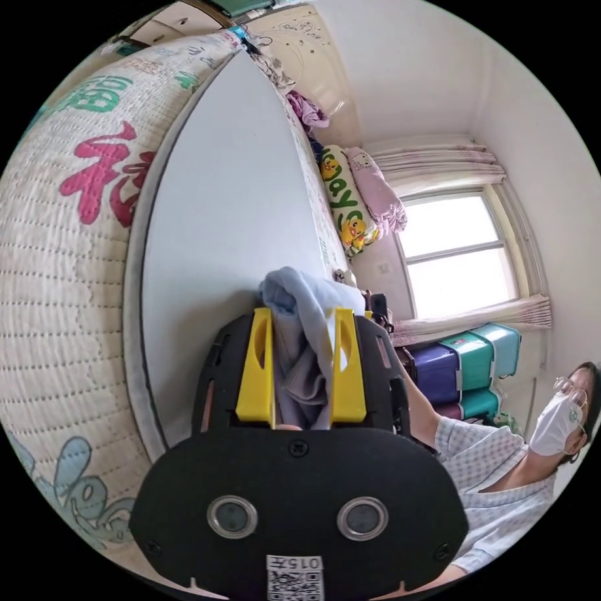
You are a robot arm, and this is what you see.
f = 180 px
Question: Which is the far one, the spot at 257,395 or the spot at 372,172?
Answer: spot at 372,172

Question: How far back from the lens is the spot at 373,190 (inches)? Leave out the unit.
Answer: 46.8

Question: Quick one: depth of the spot at 360,277 (inches)? Leave out the unit.
Answer: 73.3

Question: Is the spot at 263,184 nearer to the camera than the spot at 428,271, or the other way round?
Answer: spot at 263,184

Question: What is the distance between the spot at 373,190 and the spot at 372,172, measured point to point (inches)? Leave out the unit.
Answer: 7.4

Question: is the spot at 197,212 closer than 7 inches to the camera
Answer: Yes.

